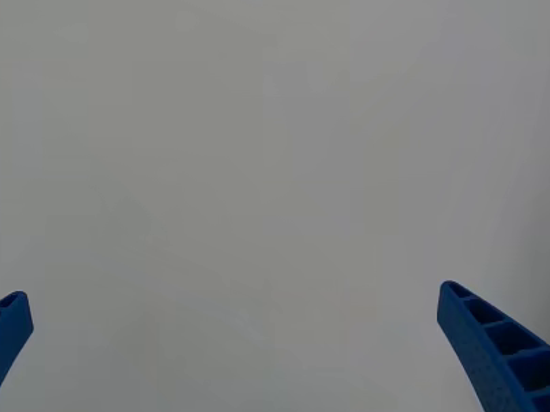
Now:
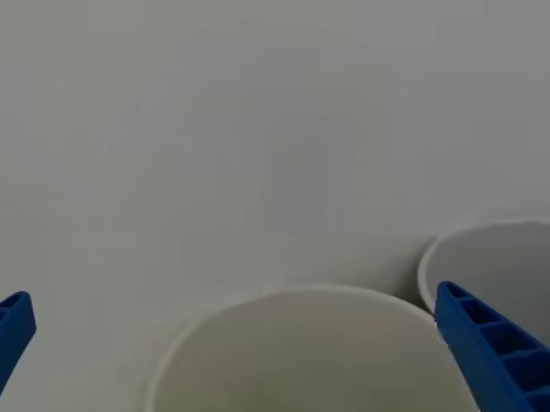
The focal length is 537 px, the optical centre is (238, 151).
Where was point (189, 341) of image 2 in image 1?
out of view
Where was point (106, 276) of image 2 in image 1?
out of view
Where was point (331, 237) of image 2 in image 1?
out of view
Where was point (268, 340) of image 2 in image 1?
out of view
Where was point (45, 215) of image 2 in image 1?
out of view
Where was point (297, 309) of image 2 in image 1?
out of view
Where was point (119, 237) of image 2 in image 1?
out of view
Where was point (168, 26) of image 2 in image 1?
out of view
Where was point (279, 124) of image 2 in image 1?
out of view
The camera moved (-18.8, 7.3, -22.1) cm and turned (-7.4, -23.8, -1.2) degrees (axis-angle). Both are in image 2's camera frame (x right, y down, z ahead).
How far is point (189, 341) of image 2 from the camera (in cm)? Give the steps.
Same point in image 1: out of view, so can't triangulate
Estimated depth ≈ 38.8 cm
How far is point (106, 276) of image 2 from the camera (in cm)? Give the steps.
Same point in image 1: out of view, so can't triangulate
Estimated depth ≈ 37.5 cm
